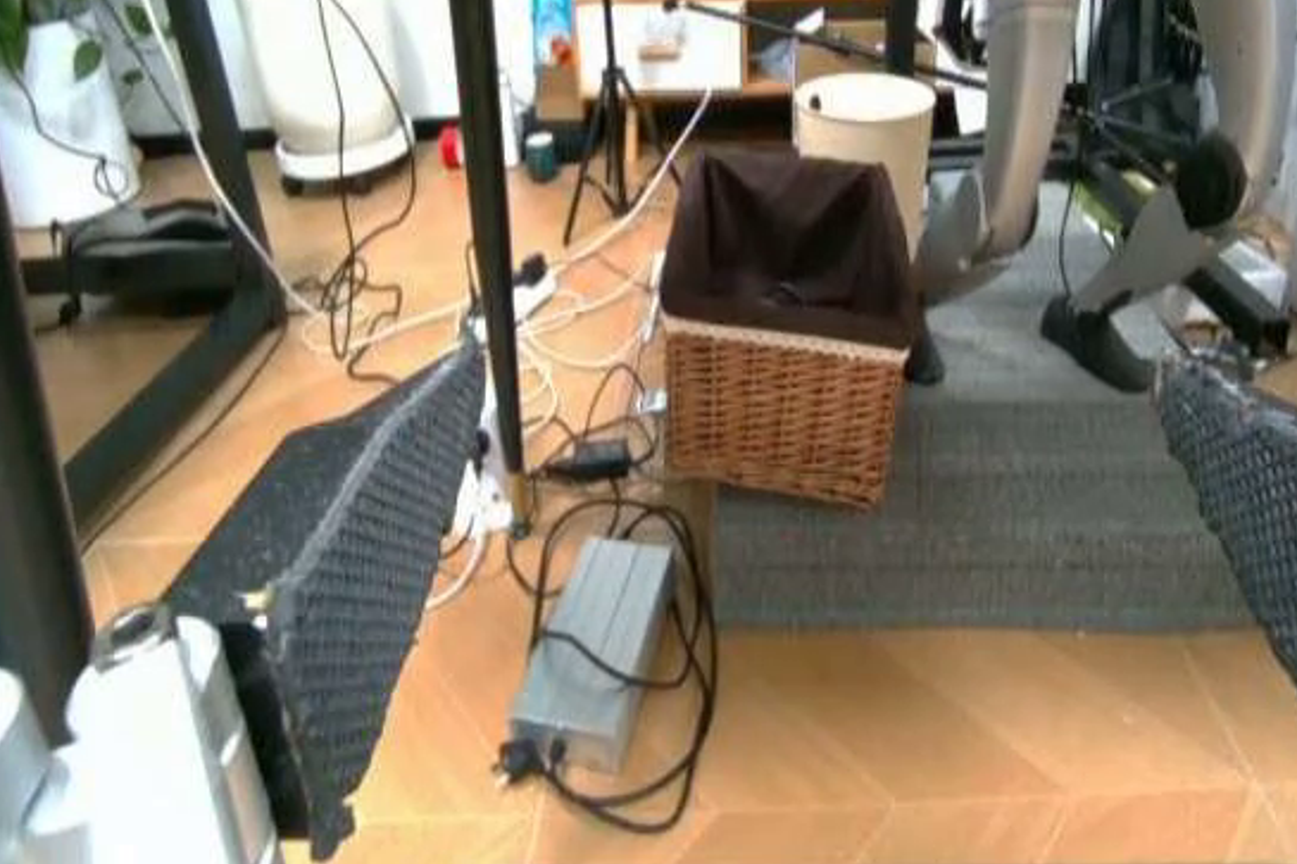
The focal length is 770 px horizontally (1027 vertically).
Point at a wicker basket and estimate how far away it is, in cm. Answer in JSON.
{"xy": [772, 410], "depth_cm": 97.3}
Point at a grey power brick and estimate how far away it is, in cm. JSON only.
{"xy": [612, 605], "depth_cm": 99.8}
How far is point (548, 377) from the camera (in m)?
1.502
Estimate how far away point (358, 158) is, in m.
2.228
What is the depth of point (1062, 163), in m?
1.885
